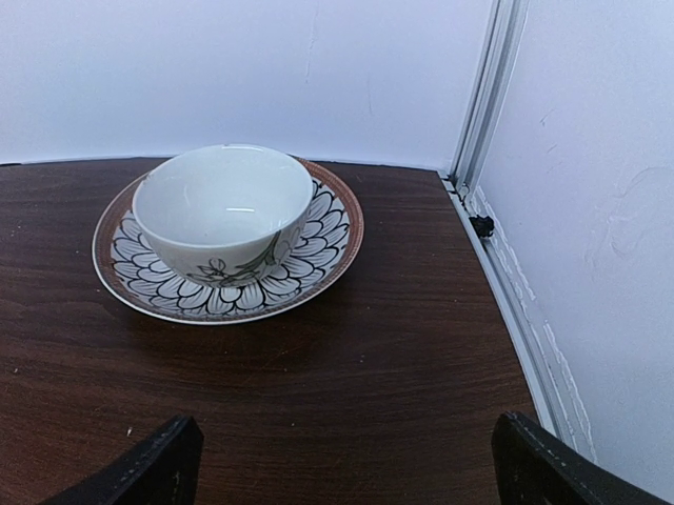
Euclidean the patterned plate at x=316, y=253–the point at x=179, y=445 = 19 cm.
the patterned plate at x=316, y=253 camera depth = 26 cm.
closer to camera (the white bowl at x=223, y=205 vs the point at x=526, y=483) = The point at x=526, y=483.
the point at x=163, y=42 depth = 32 cm.
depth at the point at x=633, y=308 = 19 cm.
